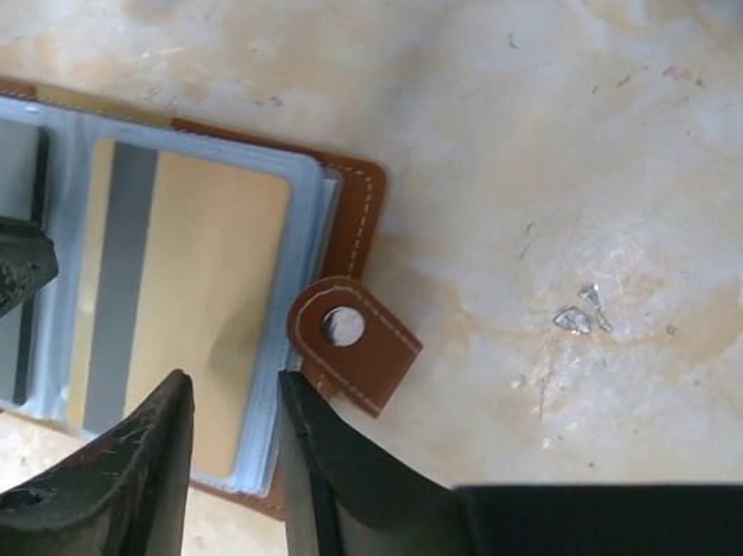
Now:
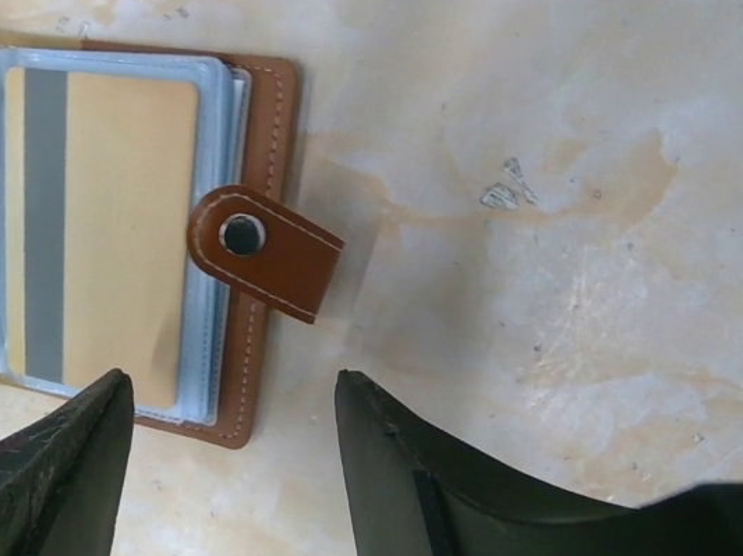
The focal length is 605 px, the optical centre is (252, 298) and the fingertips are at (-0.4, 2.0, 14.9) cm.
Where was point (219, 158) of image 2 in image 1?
[304, 250]
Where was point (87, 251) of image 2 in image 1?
[158, 321]
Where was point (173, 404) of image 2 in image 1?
[229, 475]
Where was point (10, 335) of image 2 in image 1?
[70, 388]
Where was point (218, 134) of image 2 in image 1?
[306, 229]
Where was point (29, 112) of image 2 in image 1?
[116, 183]
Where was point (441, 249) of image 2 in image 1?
[508, 360]
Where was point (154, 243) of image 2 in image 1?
[226, 321]
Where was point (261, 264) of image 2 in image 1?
[349, 355]
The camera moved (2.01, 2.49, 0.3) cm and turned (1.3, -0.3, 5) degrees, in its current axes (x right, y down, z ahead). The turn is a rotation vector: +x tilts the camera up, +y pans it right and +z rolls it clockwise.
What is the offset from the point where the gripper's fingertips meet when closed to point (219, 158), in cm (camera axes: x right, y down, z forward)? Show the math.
Match in image 1: (304, 250)
Lens distortion: small
With the camera's turn undone = (304, 250) rotated by (-1.3, 0.3, -5) degrees = (303, 259)
Disparity in y = 259 - 158 = 101 px
Pixels from centre = 259 - 298 = -39 px
Depth = (focal length * move down - pixels from centre * move ahead) / disparity = (605 * 2.49 - (-39) * 0.3) / 101 = (1506.45 - (-11.7)) / 101 = 1518.15 / 101 = 15.0 cm
Right of the camera = (x - centre x) * depth / focal length = (219 - 252) * 15.0 / 605 = -0.8 cm
Down from the camera = (y - centre y) * depth / focal length = (158 - 298) * 15.0 / 605 = -3.5 cm
Offset = (right, down, depth) - fingertips = (-0.8, -3.5, 15.0) - (-0.4, 2.0, 14.9) = (-0.4, -5.5, 0.1) cm
Between the fingers? no
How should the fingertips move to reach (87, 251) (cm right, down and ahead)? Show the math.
Match in image 1: (158, 321)
Lens distortion: small
With the camera's turn undone = (158, 321) rotated by (-1.3, 0.3, -5) degrees = (164, 343)
Disparity in y = 343 - 251 = 92 px
Pixels from centre = 343 - 298 = 45 px
Depth = (focal length * move down - pixels from centre * move ahead) / disparity = (605 * 2.49 - 45 * 0.3) / 92 = (1506.45 - 13.5) / 92 = 1492.95 / 92 = 16.2 cm
Right of the camera = (x - centre x) * depth / focal length = (87 - 252) * 16.2 / 605 = -4.4 cm
Down from the camera = (y - centre y) * depth / focal length = (251 - 298) * 16.2 / 605 = -1.3 cm
Offset = (right, down, depth) - fingertips = (-4.4, -1.3, 16.2) - (-0.4, 2.0, 14.9) = (-4.0, -3.3, 1.3) cm
Between the fingers? no
